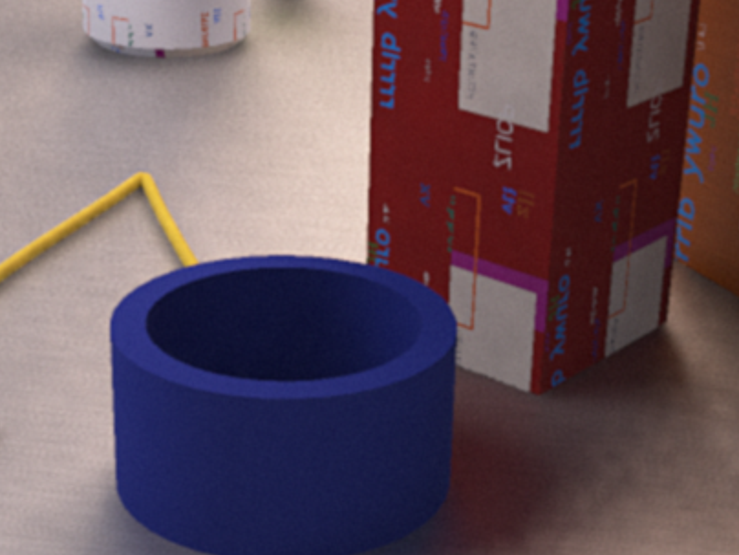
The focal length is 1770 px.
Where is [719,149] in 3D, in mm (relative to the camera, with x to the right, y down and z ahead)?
(124, -45, 627)

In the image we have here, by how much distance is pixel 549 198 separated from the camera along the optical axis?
529 millimetres

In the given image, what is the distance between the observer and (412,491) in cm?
47.2

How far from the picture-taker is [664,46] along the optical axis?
555 mm

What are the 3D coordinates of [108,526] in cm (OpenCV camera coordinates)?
(-7.0, 6.7, 47.6)

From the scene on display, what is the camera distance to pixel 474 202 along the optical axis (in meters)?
0.55

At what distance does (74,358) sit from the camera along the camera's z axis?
57.2 centimetres

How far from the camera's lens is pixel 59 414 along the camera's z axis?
0.54 metres

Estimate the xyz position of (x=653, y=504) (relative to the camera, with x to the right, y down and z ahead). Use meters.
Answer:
(0.080, 0.064, 0.494)

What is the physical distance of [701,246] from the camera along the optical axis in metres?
0.65

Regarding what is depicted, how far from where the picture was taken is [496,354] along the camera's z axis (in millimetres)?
560

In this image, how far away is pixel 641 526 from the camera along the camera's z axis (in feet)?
1.58
